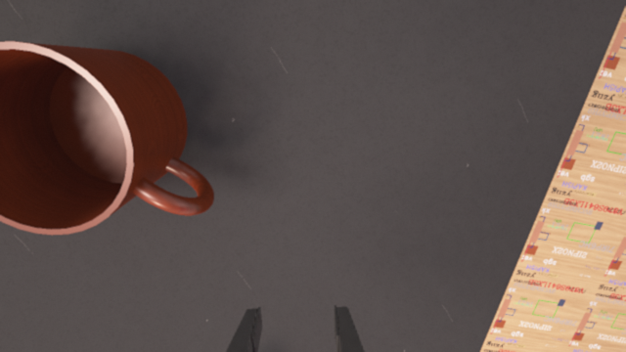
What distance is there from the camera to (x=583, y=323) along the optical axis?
127.2 centimetres

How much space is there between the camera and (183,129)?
230 millimetres

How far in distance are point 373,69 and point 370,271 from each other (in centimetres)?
15.0

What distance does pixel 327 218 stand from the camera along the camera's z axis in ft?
0.85

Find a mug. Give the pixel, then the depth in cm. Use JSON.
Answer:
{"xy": [85, 140], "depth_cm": 23.5}

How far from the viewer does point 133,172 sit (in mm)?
168

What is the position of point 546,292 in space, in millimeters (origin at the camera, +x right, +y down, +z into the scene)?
(821, 412, 1231)

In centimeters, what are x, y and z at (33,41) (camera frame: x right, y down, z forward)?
(-17.6, -8.5, 22.0)

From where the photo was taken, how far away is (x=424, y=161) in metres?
0.25

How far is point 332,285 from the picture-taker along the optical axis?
0.902 ft

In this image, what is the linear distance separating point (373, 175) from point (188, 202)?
12.6 cm

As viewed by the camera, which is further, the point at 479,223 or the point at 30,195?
the point at 479,223

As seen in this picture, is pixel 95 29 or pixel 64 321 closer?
pixel 95 29

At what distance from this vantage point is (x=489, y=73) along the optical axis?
0.23 meters

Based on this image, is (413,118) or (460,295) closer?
(413,118)

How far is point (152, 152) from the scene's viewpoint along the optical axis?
185mm

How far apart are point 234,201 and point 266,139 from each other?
52 millimetres

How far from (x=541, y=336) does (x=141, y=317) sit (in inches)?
58.41
